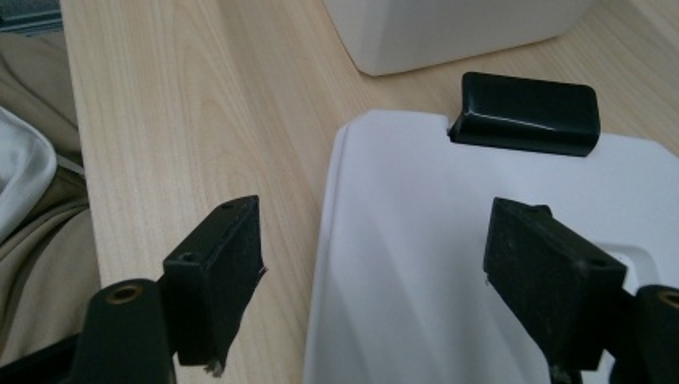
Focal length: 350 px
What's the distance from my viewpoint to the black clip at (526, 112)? approx. 16.3 centimetres
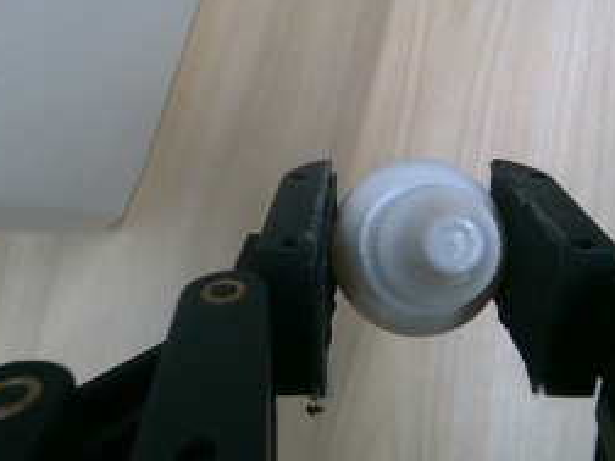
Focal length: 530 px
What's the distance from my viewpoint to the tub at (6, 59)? approx. 10.4 centimetres
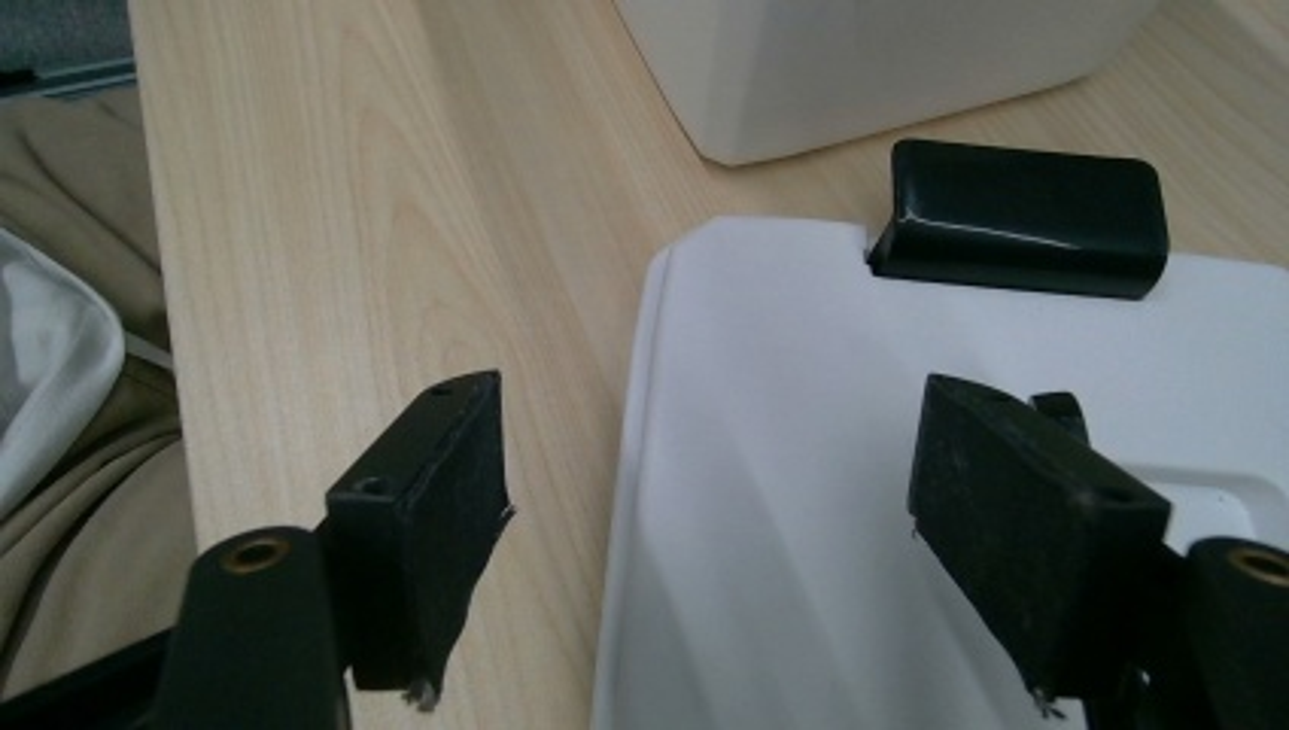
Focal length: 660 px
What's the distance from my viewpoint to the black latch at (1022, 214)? approx. 15.9 centimetres
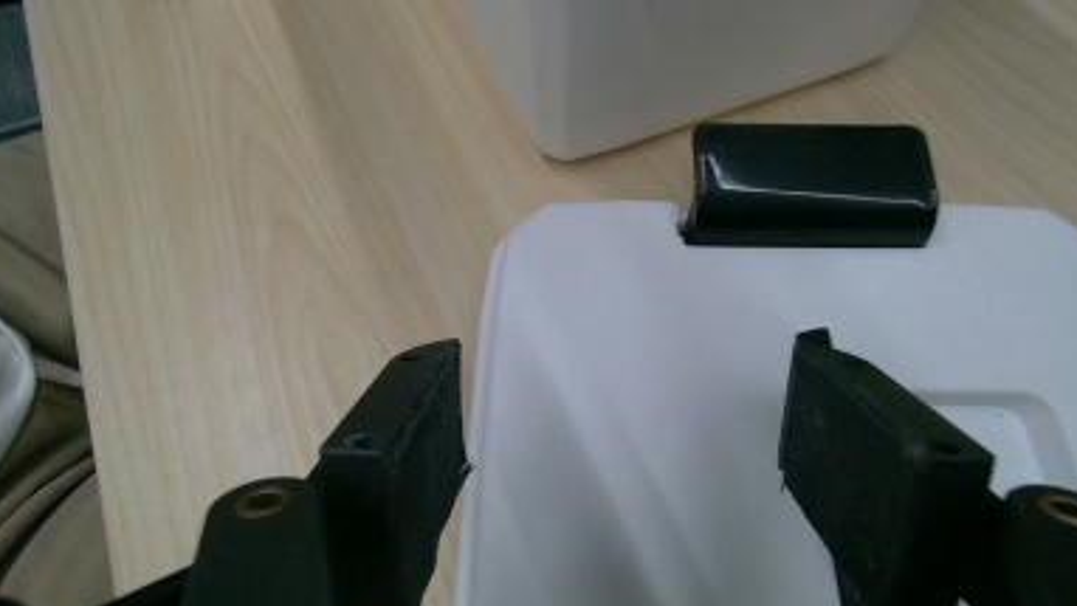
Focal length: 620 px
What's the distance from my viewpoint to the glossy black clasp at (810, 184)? approx. 16.7 centimetres
